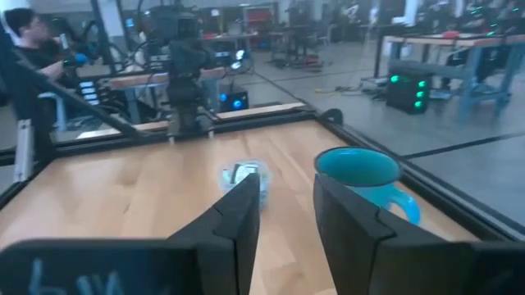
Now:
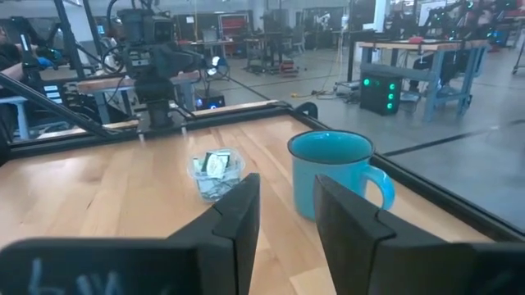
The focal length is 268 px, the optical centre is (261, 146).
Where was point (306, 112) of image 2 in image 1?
[331, 119]
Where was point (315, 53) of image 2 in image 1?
[341, 47]
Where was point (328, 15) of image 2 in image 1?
[356, 6]
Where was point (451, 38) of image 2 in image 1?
[490, 33]
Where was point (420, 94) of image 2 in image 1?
[452, 92]
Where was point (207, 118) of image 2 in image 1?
[234, 122]
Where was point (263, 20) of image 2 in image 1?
[289, 13]
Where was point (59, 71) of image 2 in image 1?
[94, 67]
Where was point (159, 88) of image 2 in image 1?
[188, 93]
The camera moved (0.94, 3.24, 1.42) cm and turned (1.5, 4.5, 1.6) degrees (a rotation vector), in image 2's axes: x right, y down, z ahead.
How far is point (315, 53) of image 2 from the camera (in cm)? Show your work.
In image 1: (341, 47)
Lens distortion: small
Without the rotation = (341, 47) rotated by (-1.5, -4.5, -1.6) degrees = (315, 55)
Parallax in y = 55 - 53 = 2 px, too small to triangulate
Estimated depth ≈ 503.2 cm
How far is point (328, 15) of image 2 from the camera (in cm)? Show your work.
In image 1: (356, 6)
Lens distortion: small
Without the rotation = (356, 6) rotated by (-1.5, -4.5, -1.6) degrees = (328, 16)
Parallax in y = 16 - 15 = 1 px, too small to triangulate
Estimated depth ≈ 480.5 cm
